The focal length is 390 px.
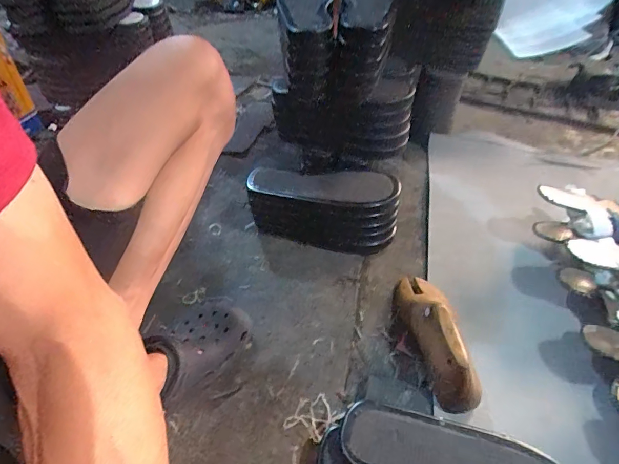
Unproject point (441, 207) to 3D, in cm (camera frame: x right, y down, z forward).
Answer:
(26.4, -4.9, 77.4)

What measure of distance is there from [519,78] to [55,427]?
54.58 inches

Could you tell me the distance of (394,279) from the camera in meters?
0.657

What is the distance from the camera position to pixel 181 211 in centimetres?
45.4

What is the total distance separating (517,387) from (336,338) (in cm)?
25.1

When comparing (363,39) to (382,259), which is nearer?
(363,39)

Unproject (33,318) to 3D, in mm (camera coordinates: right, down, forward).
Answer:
(-159, 50, 222)

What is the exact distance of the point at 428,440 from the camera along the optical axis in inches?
16.03

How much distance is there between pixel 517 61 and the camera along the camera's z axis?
3.933ft

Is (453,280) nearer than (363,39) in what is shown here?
No

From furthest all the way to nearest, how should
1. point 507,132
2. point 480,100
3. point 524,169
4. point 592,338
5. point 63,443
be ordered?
point 480,100 → point 507,132 → point 524,169 → point 592,338 → point 63,443

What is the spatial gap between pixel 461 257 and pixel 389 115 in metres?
0.279

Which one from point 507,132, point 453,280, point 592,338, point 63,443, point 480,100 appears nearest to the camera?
point 63,443

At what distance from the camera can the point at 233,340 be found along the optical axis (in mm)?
533

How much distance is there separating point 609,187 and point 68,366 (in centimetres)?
102.1

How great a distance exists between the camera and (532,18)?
3.876ft

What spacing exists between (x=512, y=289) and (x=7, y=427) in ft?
2.204

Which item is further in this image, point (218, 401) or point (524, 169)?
point (524, 169)

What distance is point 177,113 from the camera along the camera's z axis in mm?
465

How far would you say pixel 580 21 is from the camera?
1292 millimetres

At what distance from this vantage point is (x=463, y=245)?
0.698m

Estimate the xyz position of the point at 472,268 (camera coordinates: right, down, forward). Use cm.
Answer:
(28.1, 6.2, 66.7)

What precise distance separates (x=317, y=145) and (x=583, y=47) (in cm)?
96.7
